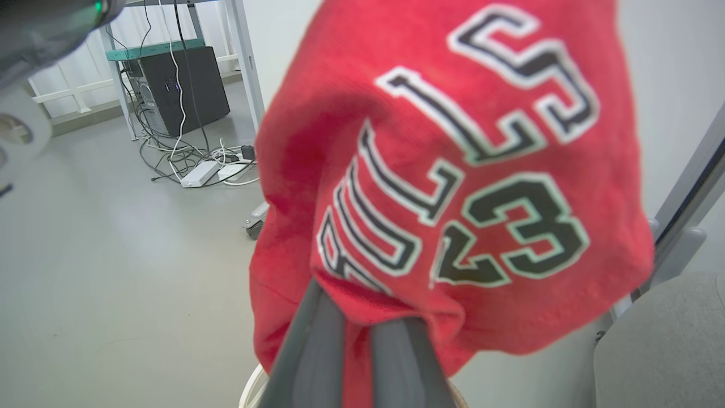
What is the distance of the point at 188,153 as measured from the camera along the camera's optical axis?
4.848ft

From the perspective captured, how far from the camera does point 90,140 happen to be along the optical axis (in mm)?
1749

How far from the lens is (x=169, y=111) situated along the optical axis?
1.622m

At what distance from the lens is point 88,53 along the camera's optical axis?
81.65 inches

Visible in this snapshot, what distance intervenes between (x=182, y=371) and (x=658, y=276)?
41.14 inches

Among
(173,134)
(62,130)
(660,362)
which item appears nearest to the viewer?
(660,362)

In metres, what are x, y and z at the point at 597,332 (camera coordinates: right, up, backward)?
(0.526, -0.291, -0.589)

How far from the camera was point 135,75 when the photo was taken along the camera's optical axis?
4.879 ft

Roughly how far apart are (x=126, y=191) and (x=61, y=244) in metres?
0.333

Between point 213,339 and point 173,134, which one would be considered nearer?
point 213,339

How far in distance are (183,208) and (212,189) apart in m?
0.147

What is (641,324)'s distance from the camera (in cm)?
34.4

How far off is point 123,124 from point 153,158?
0.917m

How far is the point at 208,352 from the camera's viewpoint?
0.593 metres

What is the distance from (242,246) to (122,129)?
1.788 m

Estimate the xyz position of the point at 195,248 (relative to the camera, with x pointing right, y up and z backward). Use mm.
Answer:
(-517, -147, -861)

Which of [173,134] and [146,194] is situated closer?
[146,194]

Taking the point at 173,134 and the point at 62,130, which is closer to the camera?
the point at 173,134

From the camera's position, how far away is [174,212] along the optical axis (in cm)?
102.6

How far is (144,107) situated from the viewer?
162.5cm

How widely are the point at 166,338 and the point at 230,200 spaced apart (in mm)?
560

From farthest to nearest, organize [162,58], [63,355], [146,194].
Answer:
[162,58] → [146,194] → [63,355]

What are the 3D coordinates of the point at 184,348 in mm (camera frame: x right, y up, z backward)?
(-388, -326, -598)
